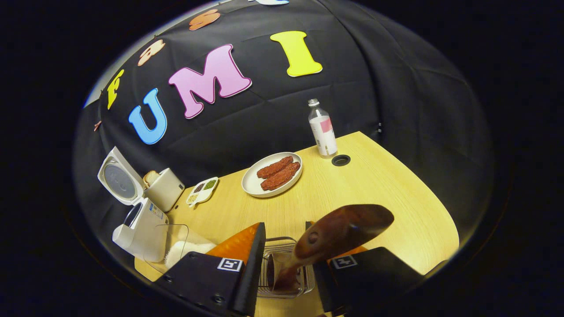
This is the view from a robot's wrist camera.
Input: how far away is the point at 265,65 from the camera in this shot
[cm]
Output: 45.4 cm
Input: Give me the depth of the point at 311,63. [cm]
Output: 45.9 cm
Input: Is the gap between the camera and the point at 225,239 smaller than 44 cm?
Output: yes
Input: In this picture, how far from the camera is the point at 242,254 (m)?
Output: 0.076 m
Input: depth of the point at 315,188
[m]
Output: 0.329 m
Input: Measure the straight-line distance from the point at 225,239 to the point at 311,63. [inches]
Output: 30.2 in
